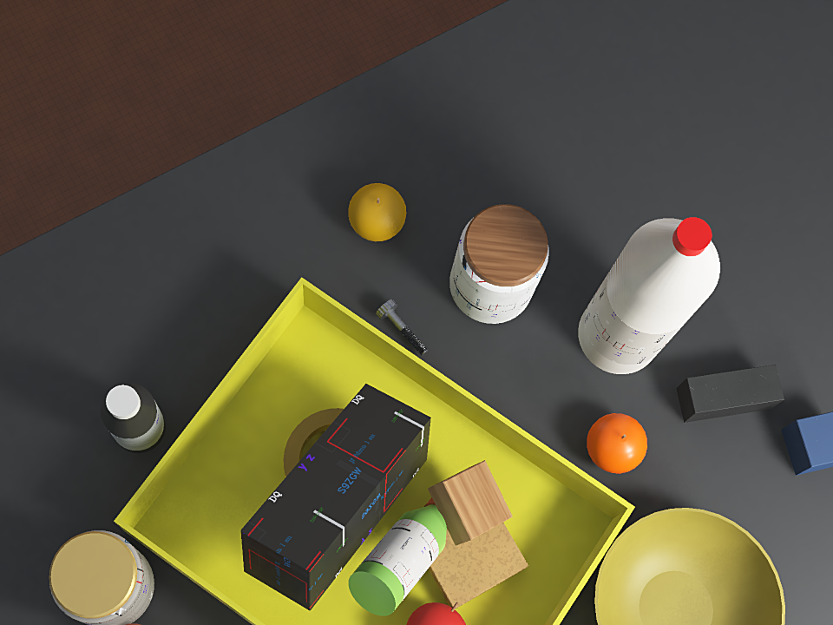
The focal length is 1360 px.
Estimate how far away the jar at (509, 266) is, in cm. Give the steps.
Physical size ≈ 8.5 cm
Edges: (458, 250), (540, 277)
Apparent size = √((540 − 458)² + (277 − 250)²) = 86 px
Depth = focal length × physical size ÷ apparent size = 1360 × 8.5 ÷ 86 = 134.4 cm
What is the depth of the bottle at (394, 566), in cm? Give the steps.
Physical size ≈ 11.7 cm
Edges: (361, 606), (439, 513)
Apparent size = √((439 − 361)² + (606 − 513)²) = 121 px
Depth = focal length × physical size ÷ apparent size = 1360 × 11.7 ÷ 121 = 131.5 cm
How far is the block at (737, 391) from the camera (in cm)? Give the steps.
Physical size ≈ 10.3 cm
Edges: (680, 401), (780, 385)
Apparent size = √((780 − 680)² + (401 − 385)²) = 101 px
Depth = focal length × physical size ÷ apparent size = 1360 × 10.3 ÷ 101 = 138.7 cm
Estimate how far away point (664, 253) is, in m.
1.178
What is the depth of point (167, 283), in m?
1.431
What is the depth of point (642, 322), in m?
1.261
